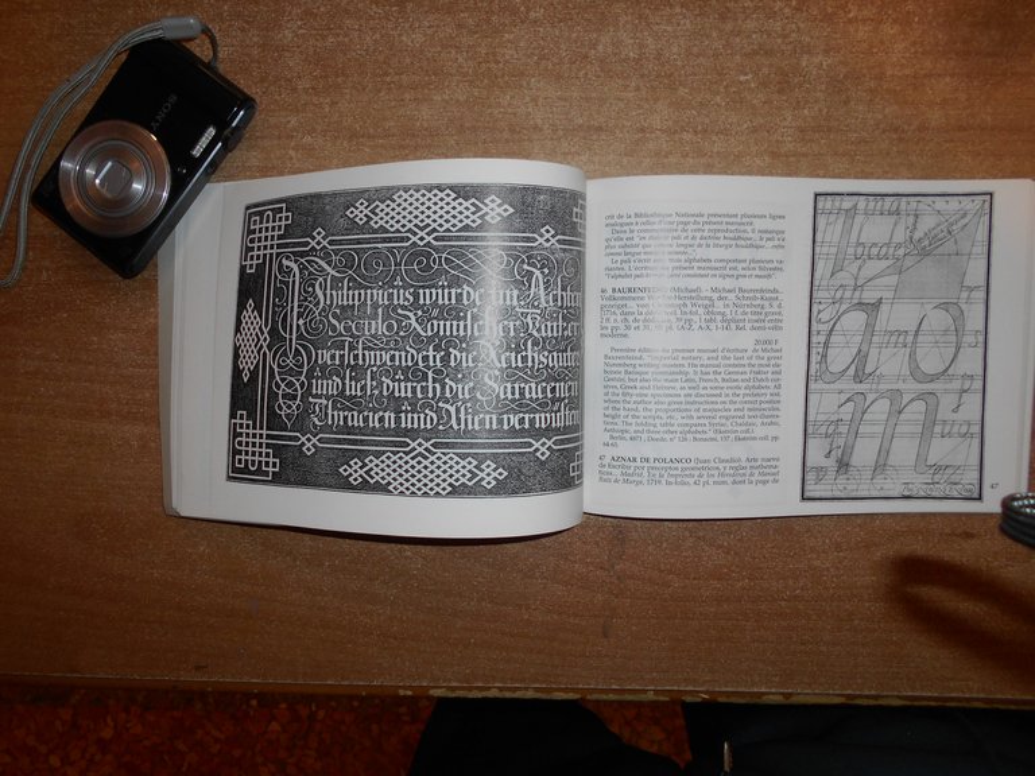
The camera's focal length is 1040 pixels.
Question: Give an estimate of the distance between the point at <260, 371> and the book page at pixel <805, 346>. In centimeters, please. Tell me briefly.
Answer: It's about 24.5 centimeters.

Question: Could you estimate how far the book page at pixel <805, 346> is from the camera (centimeters)? Tell me briefly.
Answer: Somewhere near 46.7 centimeters.

Question: Tell me the distance from the camera to the left book page at pixel <378, 350>. In centimeters, please. Tell me briefly.
Answer: Depth: 44.8 centimeters.

Question: How far back from the lens is the camera lens at pixel <113, 178> (centimeters)? Tell me briefly.
Answer: Maybe 46.4 centimeters.

